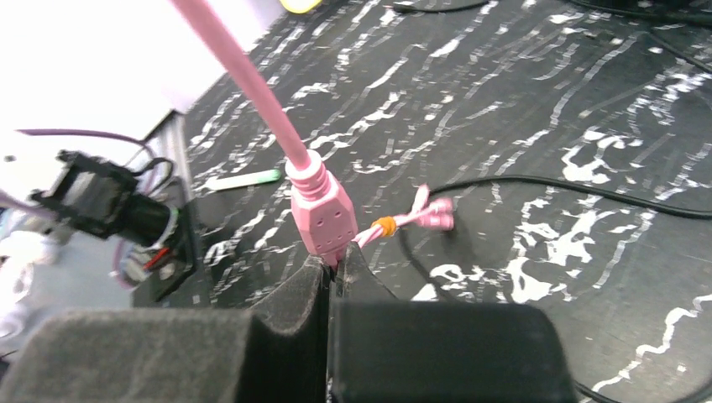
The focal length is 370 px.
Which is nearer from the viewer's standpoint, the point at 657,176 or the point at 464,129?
the point at 657,176

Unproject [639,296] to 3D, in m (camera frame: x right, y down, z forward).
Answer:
(0.148, 0.048, 0.189)

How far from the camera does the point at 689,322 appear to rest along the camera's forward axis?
0.17 meters

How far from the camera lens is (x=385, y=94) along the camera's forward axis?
37.9 cm

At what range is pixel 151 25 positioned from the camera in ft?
1.92

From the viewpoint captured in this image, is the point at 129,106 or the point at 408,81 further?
the point at 129,106

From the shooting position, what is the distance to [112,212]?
1.315 feet

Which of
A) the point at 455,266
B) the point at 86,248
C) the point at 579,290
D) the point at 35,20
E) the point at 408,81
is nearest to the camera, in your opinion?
the point at 579,290

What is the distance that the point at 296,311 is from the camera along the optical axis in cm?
7.6

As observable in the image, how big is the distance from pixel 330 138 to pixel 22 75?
0.53 meters

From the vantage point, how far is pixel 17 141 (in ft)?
1.14

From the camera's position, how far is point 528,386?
0.03 m

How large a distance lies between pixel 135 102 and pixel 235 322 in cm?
75.1

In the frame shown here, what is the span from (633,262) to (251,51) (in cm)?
62.7

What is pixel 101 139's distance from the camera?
664mm

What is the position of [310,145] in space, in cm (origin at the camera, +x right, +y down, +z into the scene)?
(-5.2, -6.7, 41.0)

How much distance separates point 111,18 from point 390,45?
0.46 meters
